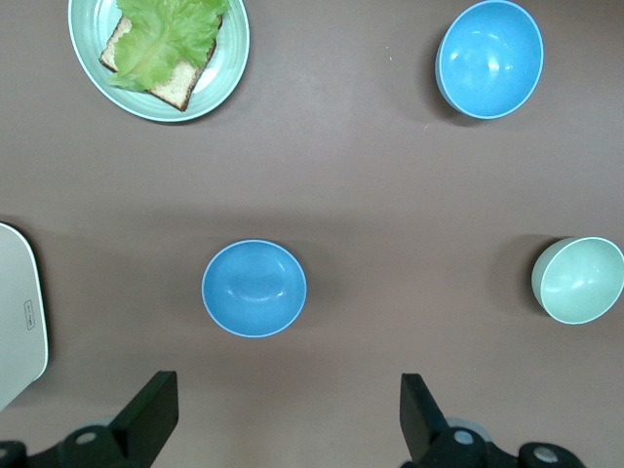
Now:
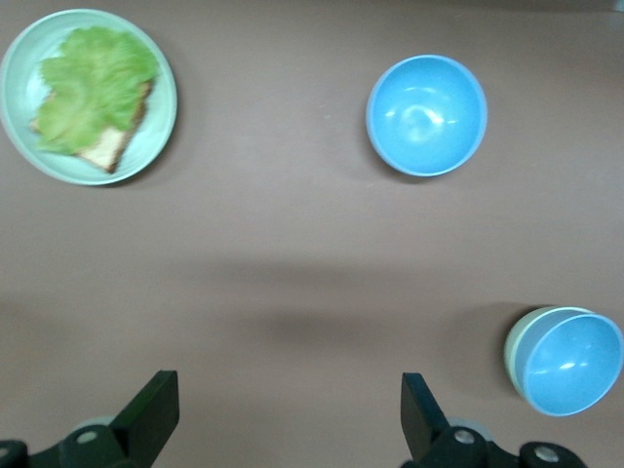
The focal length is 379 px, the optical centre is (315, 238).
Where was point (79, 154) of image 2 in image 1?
[151, 90]
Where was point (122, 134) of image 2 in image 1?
[194, 70]
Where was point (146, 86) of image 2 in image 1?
[219, 20]
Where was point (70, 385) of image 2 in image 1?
[146, 314]
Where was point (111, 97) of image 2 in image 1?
[187, 31]
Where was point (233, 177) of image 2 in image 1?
[301, 116]
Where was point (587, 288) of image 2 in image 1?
[603, 221]
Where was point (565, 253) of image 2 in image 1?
[589, 191]
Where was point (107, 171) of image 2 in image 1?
[180, 108]
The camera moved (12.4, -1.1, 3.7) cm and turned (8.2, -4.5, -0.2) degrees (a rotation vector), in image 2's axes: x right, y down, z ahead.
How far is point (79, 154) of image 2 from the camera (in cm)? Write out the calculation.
Match in image 1: (151, 90)
Lens distortion: small
Corrected for the turn = (151, 90) rotated by (-8.2, 4.5, 0.2) degrees = (192, 152)
Parallax in x = 192 − 79 = 113 px
Pixels from centre = 192 − 315 = -123 px
Depth = (focal length × move right − pixels from centre × move ahead) ÷ parallax = (379 × 12.4 − (-123) × 3.7) ÷ 113 = (4699.6 − (-455.1)) ÷ 113 = 5154.7 ÷ 113 = 45.6 cm
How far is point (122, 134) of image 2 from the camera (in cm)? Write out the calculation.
Match in image 1: (194, 70)
Lens distortion: small
Corrected for the turn = (194, 70) rotated by (-8.2, 4.5, 0.2) degrees = (232, 134)
Parallax in x = 232 − 122 = 110 px
Pixels from centre = 232 − 315 = -83 px
Depth = (focal length × move right − pixels from centre × move ahead) ÷ parallax = (379 × 12.4 − (-83) × 3.7) ÷ 110 = (4699.6 − (-307.1)) ÷ 110 = 5006.7 ÷ 110 = 45.5 cm
